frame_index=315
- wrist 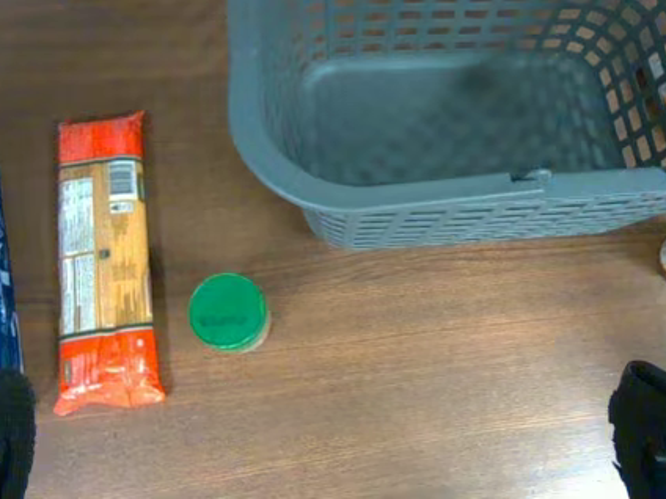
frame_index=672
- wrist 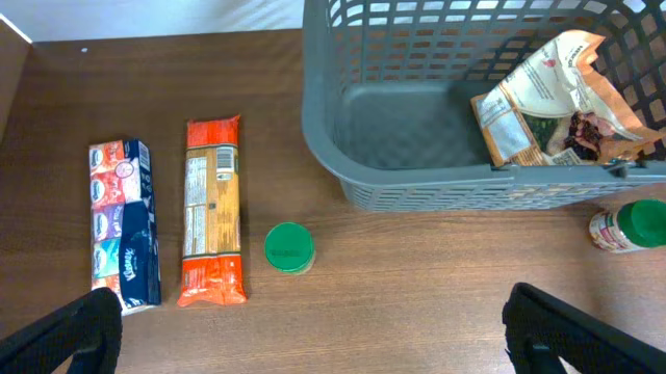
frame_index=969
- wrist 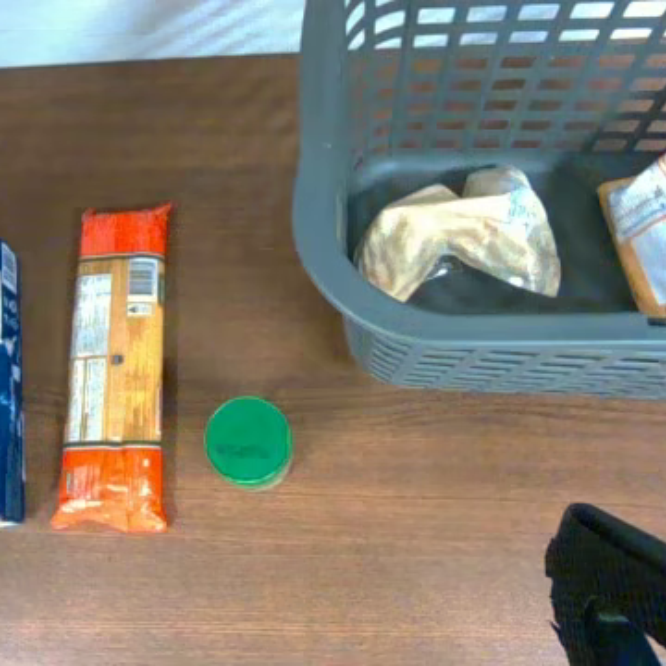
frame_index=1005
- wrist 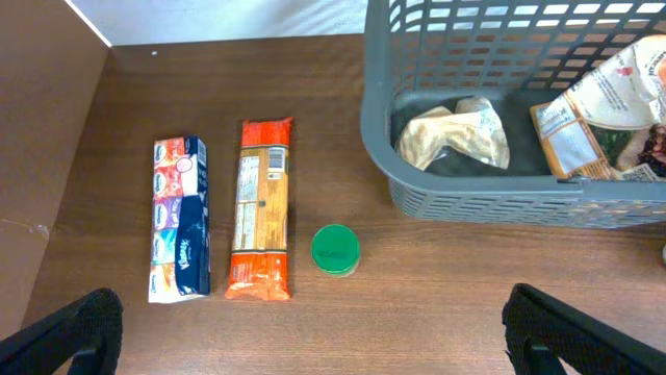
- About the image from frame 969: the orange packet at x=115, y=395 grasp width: 8.3cm
